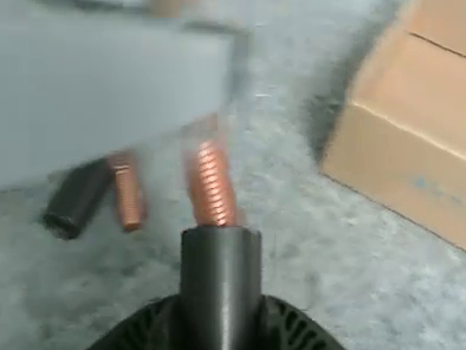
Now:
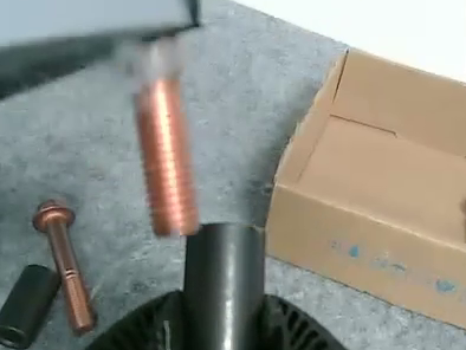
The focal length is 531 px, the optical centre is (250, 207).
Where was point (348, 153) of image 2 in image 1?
[421, 76]
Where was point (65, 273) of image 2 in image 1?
[117, 168]
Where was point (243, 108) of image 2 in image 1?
[314, 14]
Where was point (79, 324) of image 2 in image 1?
[127, 221]
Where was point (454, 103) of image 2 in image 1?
out of view
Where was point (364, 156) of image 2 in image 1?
[439, 82]
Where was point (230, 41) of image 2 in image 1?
out of view
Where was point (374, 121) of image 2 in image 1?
[455, 44]
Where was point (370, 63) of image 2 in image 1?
out of view
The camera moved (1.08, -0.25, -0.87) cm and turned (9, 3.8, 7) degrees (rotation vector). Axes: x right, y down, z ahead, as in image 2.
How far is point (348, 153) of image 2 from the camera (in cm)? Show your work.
Same point in image 1: (421, 76)
Lens distortion: small
Corrected for the turn = (421, 76) rotated by (-9, -3.8, -7) degrees = (367, 147)
Shift in x = 367 - 348 = 19 px
Pixels from centre = 367 - 250 = 117 px
Depth = (focal length × move right - pixels from centre × move ahead) / shift = (531 × 1.08 - 117 × (-0.87)) / 19 = (573.48 - (-101.79)) / 19 = 675.27 / 19 = 35.5 cm
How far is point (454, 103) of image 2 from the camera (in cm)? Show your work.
Same point in image 1: out of view, so can't triangulate
Depth ≈ 34.6 cm
